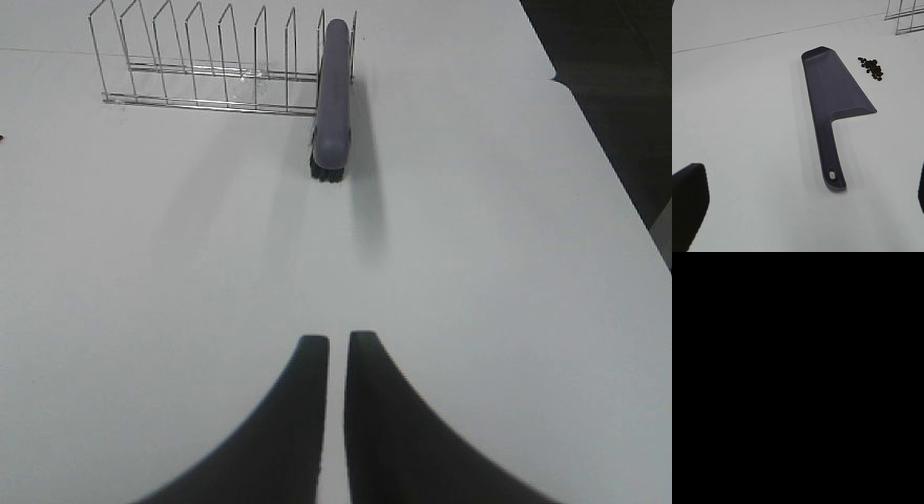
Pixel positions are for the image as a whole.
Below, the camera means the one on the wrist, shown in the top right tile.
Along where the gripper points, the separation between its tips and the dustpan located at <832, 95> is 0.402 meters.
With respect to the fingers, the dustpan located at <832, 95> is located on the right.
